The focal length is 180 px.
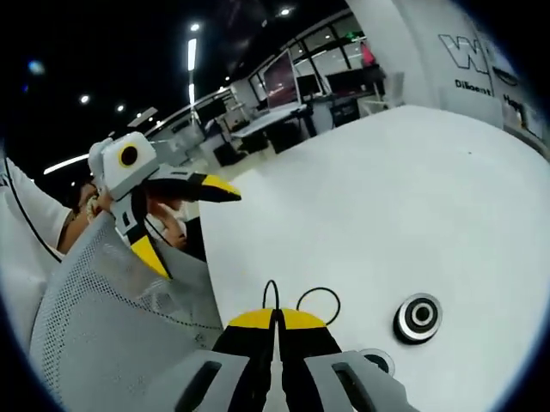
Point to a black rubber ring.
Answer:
(270, 293)

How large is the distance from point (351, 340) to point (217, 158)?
372.9 centimetres

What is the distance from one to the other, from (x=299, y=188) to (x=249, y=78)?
5164 mm

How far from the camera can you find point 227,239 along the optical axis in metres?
0.299

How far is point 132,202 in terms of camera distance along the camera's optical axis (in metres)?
0.161

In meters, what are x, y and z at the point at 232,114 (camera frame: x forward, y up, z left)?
(3.595, 2.409, 1.038)

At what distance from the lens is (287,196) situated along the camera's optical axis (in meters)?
0.336

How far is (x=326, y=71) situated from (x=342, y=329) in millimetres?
4238

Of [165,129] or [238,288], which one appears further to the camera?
[165,129]

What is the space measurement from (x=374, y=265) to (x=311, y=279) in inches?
2.72

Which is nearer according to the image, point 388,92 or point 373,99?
point 388,92

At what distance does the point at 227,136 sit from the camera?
322.0 cm

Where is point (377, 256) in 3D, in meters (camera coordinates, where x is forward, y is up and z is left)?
(0.174, -0.040, -0.108)

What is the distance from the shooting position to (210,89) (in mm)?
3753

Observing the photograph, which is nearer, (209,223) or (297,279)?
(297,279)

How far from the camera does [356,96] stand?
1.633 metres

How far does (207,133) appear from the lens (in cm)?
314.8

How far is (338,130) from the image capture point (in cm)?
56.9
